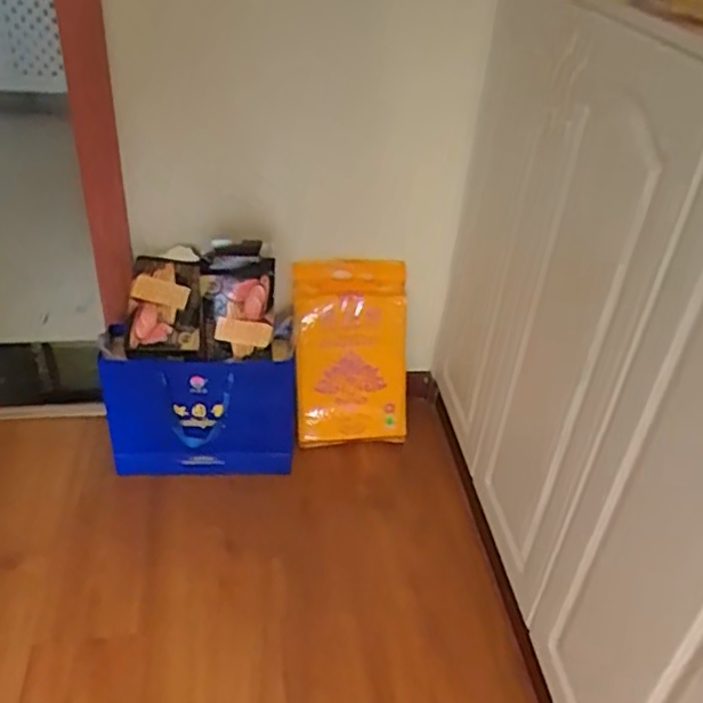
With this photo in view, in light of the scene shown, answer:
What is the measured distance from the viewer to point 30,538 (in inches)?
52.60

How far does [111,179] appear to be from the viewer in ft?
4.203

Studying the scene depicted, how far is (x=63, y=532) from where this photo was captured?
135.1cm

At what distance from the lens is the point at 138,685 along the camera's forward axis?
1.123 metres

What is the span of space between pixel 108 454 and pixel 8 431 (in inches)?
9.31

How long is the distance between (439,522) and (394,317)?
1.385 feet

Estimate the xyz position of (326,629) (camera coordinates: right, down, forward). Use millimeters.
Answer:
(-43, 483, 1232)

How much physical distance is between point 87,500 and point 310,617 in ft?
1.700

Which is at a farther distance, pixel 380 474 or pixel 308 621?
pixel 380 474

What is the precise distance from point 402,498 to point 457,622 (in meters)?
0.275

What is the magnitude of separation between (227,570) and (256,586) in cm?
6.1

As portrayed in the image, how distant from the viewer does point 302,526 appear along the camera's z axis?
139.4 centimetres

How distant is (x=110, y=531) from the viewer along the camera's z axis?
4.465 feet

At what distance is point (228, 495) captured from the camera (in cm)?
142.6

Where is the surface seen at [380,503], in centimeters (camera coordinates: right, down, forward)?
(5.9, 30.6, 142.3)

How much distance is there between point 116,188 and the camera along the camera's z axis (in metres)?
1.311

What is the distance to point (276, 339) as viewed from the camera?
4.389 ft

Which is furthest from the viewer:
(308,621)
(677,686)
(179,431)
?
(179,431)

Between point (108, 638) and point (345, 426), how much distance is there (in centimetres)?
61.8

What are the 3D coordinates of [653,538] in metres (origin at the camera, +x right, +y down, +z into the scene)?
(0.458, 0.283, 1.075)

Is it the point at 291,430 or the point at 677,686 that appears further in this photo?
the point at 291,430

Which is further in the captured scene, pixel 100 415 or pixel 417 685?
pixel 100 415

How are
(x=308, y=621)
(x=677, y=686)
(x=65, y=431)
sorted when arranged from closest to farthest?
(x=677, y=686), (x=308, y=621), (x=65, y=431)
